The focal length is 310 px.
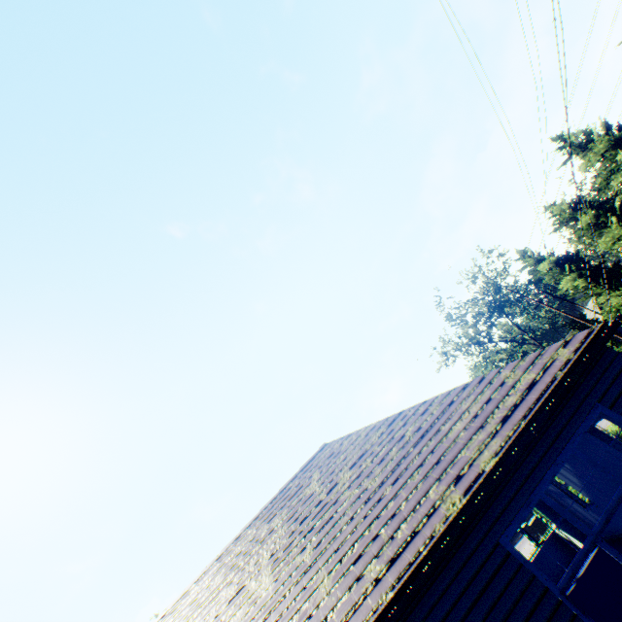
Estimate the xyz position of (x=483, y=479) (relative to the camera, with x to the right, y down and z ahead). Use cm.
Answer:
(277, 270, 499)

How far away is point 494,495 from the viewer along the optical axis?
5.02 meters

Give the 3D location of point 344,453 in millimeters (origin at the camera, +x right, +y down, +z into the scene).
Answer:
(1022, 4338, 9477)

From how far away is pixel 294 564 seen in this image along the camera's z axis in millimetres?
6801

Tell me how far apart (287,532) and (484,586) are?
5.20m

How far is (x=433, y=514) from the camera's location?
16.8 ft

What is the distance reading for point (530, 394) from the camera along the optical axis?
573cm

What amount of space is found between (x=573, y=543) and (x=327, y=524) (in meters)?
11.4

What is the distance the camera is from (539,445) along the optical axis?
523 centimetres

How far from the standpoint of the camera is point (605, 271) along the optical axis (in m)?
25.2

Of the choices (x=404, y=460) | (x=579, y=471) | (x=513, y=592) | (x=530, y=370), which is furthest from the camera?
(x=579, y=471)

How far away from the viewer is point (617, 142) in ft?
62.2

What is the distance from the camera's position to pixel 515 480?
16.6 feet

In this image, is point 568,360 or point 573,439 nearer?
point 573,439

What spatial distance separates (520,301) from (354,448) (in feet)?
148

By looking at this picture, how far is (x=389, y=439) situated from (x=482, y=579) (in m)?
3.72

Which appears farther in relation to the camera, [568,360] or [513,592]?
[568,360]

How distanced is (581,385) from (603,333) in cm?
99

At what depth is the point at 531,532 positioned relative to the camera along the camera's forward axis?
19047 mm

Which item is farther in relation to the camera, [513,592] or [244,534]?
[244,534]

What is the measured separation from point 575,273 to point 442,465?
29106 millimetres

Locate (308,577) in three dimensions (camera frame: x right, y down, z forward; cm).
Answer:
(-5, 525, 612)

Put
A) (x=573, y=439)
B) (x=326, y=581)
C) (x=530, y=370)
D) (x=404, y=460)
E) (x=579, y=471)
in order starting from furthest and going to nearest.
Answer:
(x=579, y=471) → (x=404, y=460) → (x=530, y=370) → (x=326, y=581) → (x=573, y=439)
